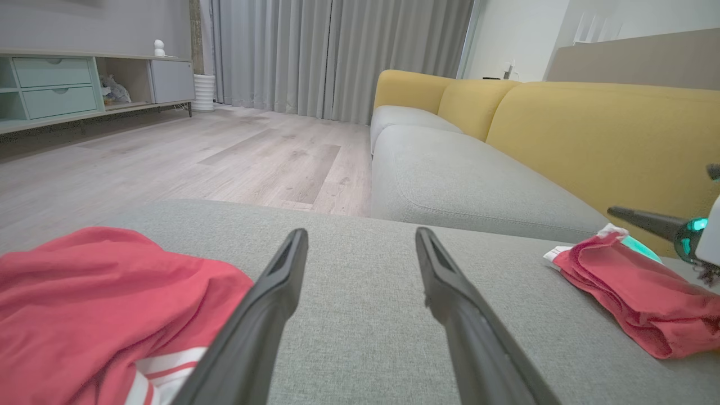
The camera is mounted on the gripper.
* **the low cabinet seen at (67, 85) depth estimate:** 139 cm.
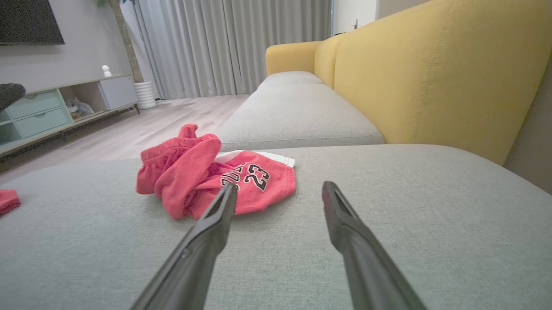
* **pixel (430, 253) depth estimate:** 21 cm.
